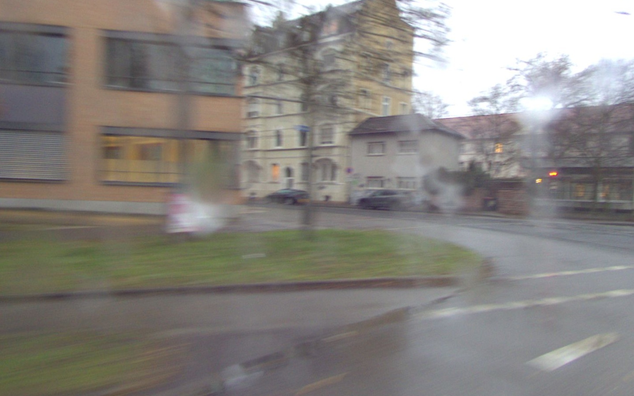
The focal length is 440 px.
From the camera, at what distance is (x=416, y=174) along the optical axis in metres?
36.8

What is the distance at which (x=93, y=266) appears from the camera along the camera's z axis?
284 inches

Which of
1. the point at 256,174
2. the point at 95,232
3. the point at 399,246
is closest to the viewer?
the point at 399,246

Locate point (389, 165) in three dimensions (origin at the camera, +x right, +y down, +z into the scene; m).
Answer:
(6.53, -2.80, 38.56)

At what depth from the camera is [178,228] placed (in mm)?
10103

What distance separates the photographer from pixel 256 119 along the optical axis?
4974cm

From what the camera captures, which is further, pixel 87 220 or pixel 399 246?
pixel 87 220

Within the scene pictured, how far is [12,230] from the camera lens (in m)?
11.6

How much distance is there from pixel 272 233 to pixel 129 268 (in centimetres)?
535

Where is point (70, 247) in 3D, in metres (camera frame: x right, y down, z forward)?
(-4.84, 0.94, 8.94)

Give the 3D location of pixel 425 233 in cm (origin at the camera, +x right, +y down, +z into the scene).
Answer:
(353, 111, 1393)

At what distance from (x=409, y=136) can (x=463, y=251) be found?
28316 mm

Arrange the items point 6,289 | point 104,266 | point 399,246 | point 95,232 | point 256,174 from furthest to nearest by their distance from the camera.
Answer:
point 256,174
point 95,232
point 399,246
point 104,266
point 6,289

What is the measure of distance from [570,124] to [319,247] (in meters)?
33.1

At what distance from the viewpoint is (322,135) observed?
4341cm

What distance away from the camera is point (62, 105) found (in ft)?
56.4

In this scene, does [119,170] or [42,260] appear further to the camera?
[119,170]

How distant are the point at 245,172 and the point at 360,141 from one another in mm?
16833

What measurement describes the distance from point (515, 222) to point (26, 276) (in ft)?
67.5

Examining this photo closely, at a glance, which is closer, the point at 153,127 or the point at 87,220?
the point at 87,220

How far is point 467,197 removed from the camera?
111 feet

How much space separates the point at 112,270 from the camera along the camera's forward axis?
22.6 ft

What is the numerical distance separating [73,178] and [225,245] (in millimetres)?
10245
